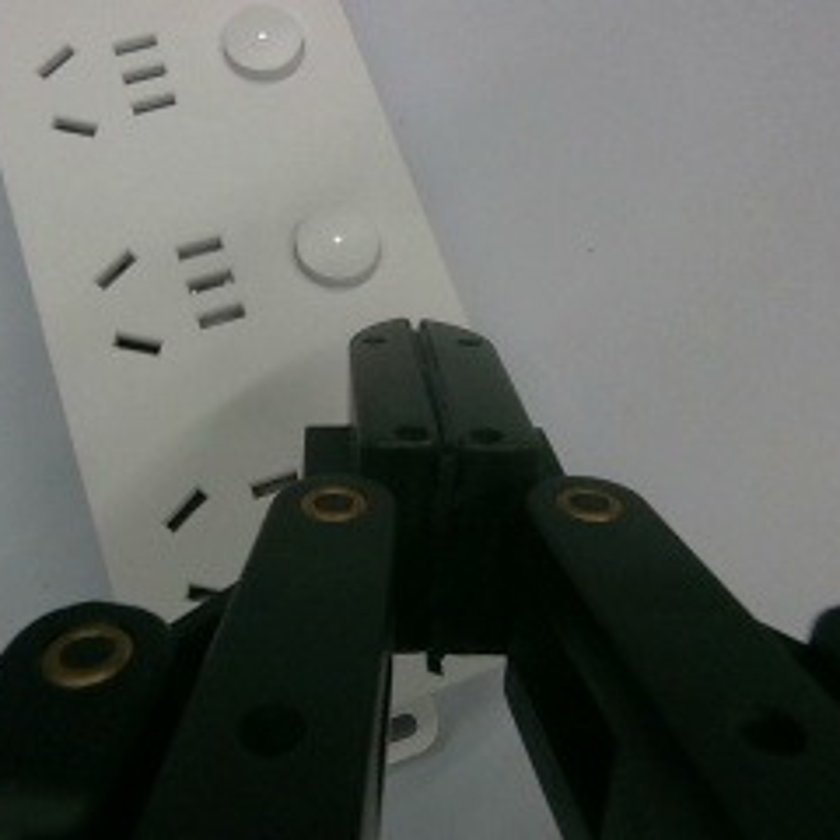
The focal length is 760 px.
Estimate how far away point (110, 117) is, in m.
0.13
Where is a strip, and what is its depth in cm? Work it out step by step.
Location: (197, 211)
Edge pixels: (38, 316), (424, 214)
Apparent size = √((424 - 38)² + (316 - 214)²) = 399 px
Actual size ≈ 6.8 cm
Depth = focal length × actual size / apparent size = 760 × 6.8 / 399 = 13.0 cm
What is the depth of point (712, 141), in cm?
17.7
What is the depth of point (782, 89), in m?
0.18
